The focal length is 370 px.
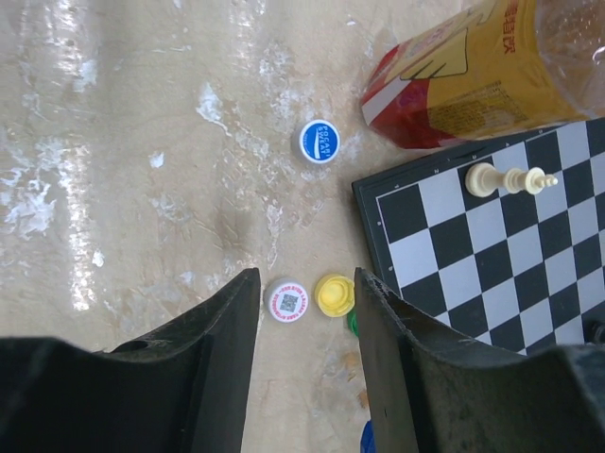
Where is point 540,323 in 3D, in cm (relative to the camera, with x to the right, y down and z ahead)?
(20.8, 8.2, 33.2)

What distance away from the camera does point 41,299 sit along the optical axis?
0.22 meters

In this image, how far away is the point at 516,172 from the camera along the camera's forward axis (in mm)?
248

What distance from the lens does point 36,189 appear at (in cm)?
20.9

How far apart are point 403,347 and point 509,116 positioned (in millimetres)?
148

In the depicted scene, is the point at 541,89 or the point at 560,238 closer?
the point at 541,89

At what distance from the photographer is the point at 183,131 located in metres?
0.23

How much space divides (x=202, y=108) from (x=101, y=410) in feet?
0.71

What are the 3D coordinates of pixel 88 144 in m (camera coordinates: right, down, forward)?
(-0.129, -0.051, 0.215)

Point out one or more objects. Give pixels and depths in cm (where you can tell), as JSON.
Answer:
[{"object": "capless amber bottle", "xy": [473, 76], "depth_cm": 17.0}, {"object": "blue cap", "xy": [320, 141], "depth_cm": 24.7}, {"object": "yellow cap", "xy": [336, 295], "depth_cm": 27.7}, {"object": "white cap", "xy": [285, 300], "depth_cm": 25.9}, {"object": "green cap", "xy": [352, 324]}]

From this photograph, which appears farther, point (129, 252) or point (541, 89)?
point (129, 252)

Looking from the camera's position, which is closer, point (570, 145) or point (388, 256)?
point (388, 256)

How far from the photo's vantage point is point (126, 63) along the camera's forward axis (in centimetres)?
21.5

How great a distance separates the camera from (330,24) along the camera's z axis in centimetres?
25.3

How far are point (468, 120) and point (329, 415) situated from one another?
24.0 cm

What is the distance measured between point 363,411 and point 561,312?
206mm

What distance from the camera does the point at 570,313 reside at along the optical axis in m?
0.34

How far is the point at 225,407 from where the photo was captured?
91 mm
